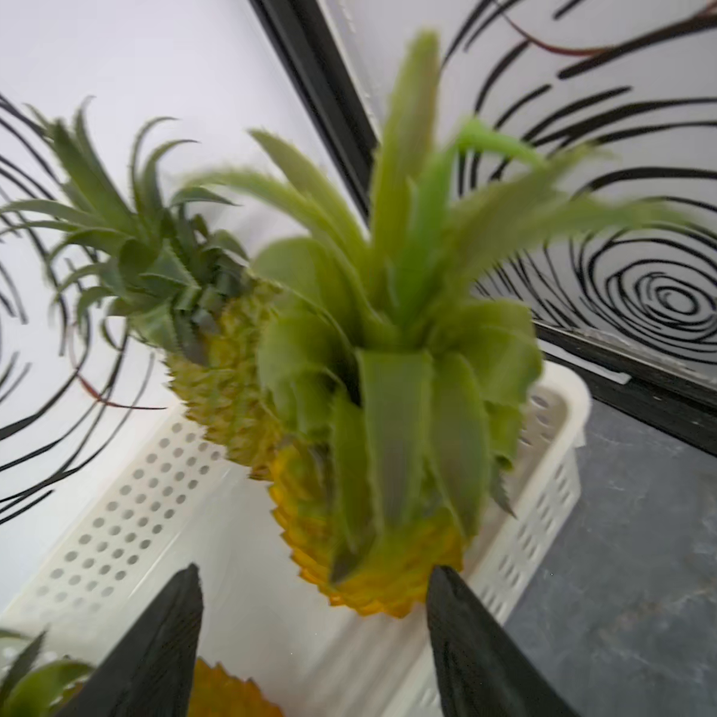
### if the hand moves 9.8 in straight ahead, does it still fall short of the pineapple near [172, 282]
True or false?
False.

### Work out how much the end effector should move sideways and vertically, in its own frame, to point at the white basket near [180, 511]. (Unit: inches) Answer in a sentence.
To line the gripper up with the white basket near [180, 511] in its own frame, it should move 4.7 in to the left and 7.1 in down.

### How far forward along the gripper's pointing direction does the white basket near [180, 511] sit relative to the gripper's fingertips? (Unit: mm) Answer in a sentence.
Only counting the approach direction, the white basket near [180, 511] is forward of the fingertip plane by 192 mm.

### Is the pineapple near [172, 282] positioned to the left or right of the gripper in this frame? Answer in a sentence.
With respect to the fingers, the pineapple near [172, 282] is located on the left.

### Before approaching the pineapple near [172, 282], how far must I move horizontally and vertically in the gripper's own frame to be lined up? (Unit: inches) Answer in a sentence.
To center the pineapple near [172, 282] on the tool axis, the gripper moves 2.7 in to the left and 1.3 in up.

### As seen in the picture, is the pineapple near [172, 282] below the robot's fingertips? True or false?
False.

